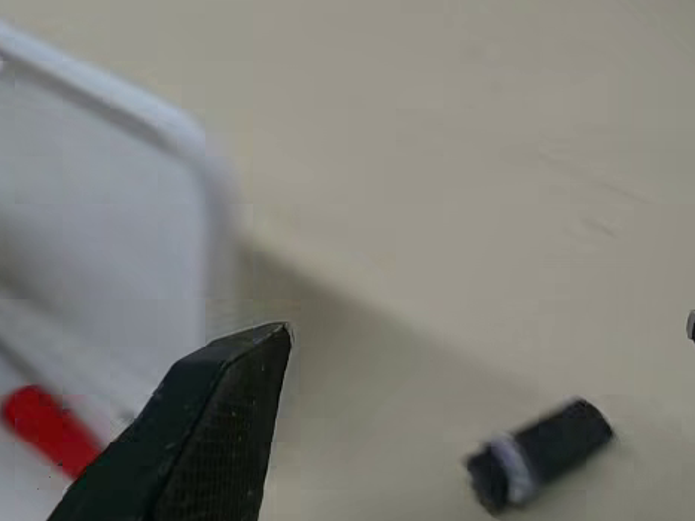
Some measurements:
The true width of the small dark cap is 1.6 centimeters.
The longest side of the small dark cap is approximately 4.1 centimeters.
